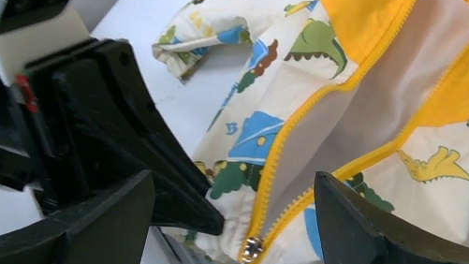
If I wanted my jaws lined up with the metal slider near (x=252, y=247), how far would I slide sideways in cm? No need to be exact.
1 to the right
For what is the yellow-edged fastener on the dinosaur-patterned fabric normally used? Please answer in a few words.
Opening and closing the fabric item
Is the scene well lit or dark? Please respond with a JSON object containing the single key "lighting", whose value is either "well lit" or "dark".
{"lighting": "well lit"}
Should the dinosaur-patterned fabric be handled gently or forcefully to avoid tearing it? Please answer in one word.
Gently
